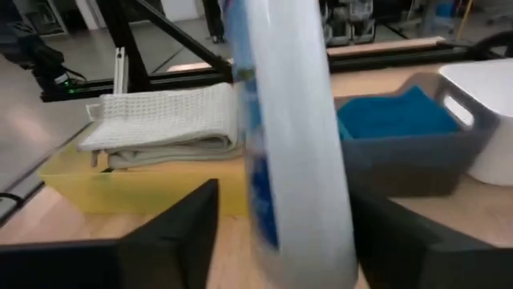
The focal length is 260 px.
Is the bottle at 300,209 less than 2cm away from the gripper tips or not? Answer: No.
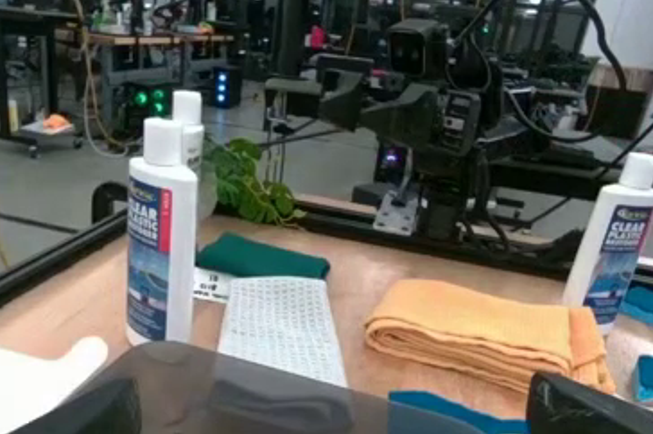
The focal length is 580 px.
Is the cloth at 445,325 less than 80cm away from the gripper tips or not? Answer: Yes.
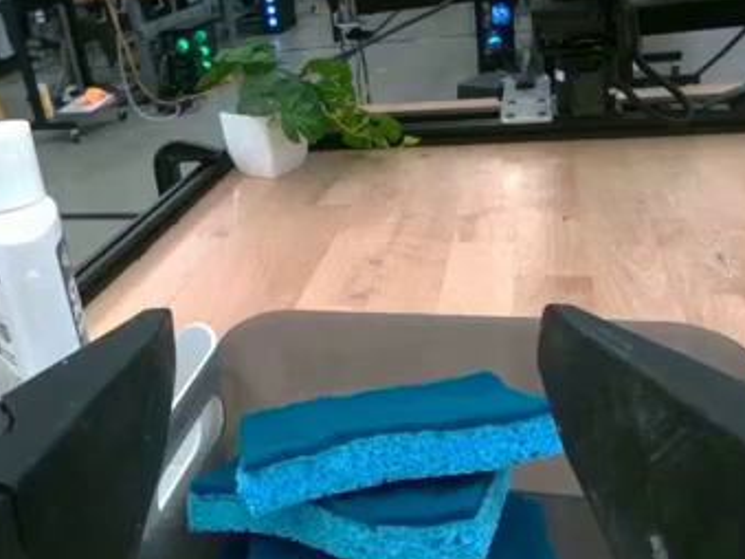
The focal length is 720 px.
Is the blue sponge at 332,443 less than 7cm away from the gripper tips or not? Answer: No.
